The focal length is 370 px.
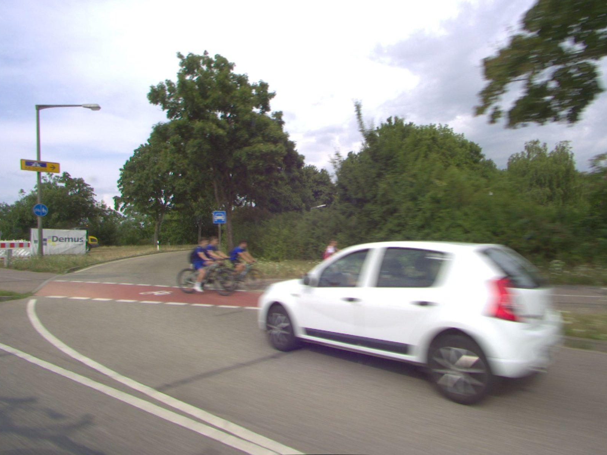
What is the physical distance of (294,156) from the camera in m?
22.5

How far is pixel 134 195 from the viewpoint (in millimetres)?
42131

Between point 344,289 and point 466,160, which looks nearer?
point 344,289

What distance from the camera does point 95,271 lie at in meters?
18.3

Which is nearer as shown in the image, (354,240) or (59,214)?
(354,240)

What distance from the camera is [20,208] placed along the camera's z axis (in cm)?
5650

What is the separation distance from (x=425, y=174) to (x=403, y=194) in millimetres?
1164

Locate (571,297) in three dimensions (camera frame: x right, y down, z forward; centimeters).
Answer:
(671, 167, 894)

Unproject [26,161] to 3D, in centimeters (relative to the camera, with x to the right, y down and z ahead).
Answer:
(-1338, -306, 1886)

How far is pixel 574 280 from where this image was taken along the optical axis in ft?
35.1

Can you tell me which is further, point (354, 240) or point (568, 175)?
point (568, 175)

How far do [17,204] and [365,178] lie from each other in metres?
67.9

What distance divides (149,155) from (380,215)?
36.8 m

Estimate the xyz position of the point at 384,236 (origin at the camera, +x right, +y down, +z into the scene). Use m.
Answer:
(3.38, 0.34, 15.28)

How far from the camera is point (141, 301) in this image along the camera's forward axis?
9.71m

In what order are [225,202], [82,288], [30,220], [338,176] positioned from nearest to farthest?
1. [82,288]
2. [338,176]
3. [225,202]
4. [30,220]

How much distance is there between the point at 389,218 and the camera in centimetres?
1630

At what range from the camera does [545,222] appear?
41.5ft

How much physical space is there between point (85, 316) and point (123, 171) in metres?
45.9

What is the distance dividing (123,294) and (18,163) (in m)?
12.6

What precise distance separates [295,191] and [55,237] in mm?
25668

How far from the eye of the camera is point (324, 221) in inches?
785

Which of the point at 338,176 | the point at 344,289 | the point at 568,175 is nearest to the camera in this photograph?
the point at 344,289
